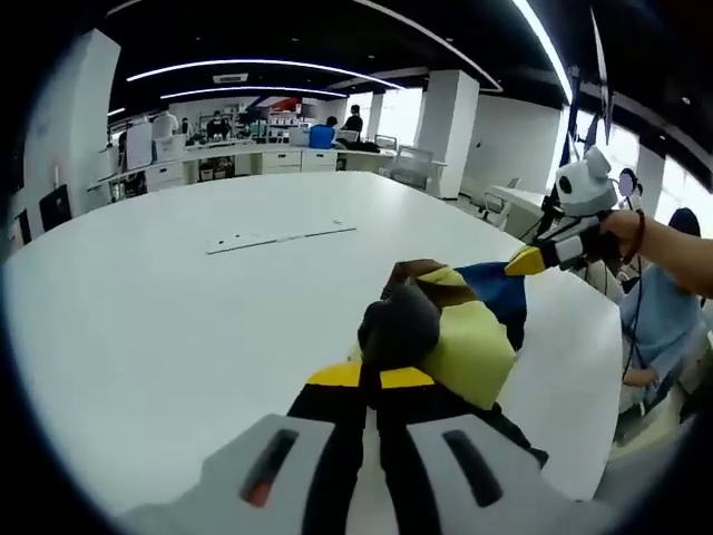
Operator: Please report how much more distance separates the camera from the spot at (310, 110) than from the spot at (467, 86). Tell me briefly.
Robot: Depth difference is 195.9 cm.
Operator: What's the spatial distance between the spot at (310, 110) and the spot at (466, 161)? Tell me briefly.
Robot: I get 404.3 cm.
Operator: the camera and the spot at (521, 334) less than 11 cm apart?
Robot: no
